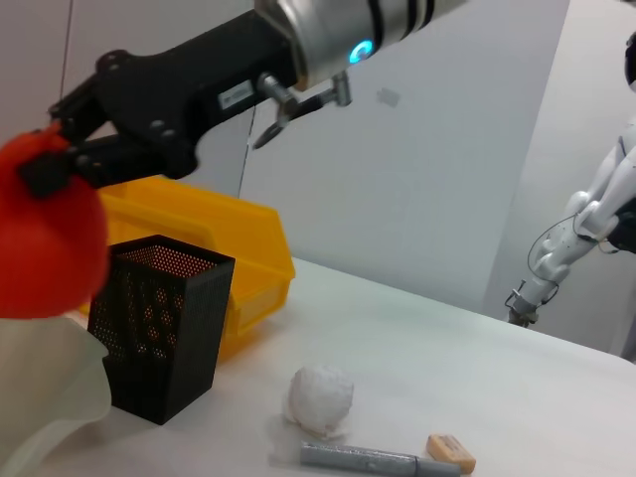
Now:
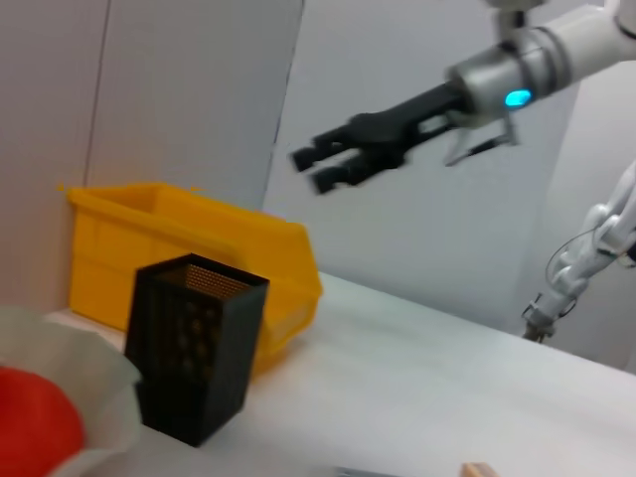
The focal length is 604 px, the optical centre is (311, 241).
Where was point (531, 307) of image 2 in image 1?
[514, 295]
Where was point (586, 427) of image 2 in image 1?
[557, 402]
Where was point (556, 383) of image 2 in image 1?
[528, 361]
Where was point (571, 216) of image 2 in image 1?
[553, 203]
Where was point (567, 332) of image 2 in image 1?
[551, 319]
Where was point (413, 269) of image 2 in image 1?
[391, 254]
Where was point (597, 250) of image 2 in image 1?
[578, 236]
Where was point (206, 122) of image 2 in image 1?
hidden
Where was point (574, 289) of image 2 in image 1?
[556, 276]
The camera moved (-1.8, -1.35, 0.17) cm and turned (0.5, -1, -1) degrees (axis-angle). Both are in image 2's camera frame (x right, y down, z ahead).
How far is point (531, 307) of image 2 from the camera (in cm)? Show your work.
Same point in image 1: (514, 295)
Lens distortion: small
With the camera's turn undone = (514, 295) rotated by (-0.5, 1, 1) degrees = (525, 304)
Parallax in x = 525 - 531 = -6 px, too small to triangulate
Depth by eye ≈ 199.4 cm
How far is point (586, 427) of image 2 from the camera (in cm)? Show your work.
Same point in image 1: (557, 402)
Lens distortion: small
With the camera's turn undone = (557, 402) rotated by (-0.5, 1, 1) degrees = (567, 413)
Parallax in x = 567 - 586 = -19 px
Pixels from centre = 567 - 311 = 256 px
Depth = (focal length · move right - pixels from centre · move ahead) / parallax = (604 · (-1.8) - 256 · 0.17) / (-19) = (-1087.2 - 43.52) / (-19) = -1130.72 / (-19) = 59.5 cm
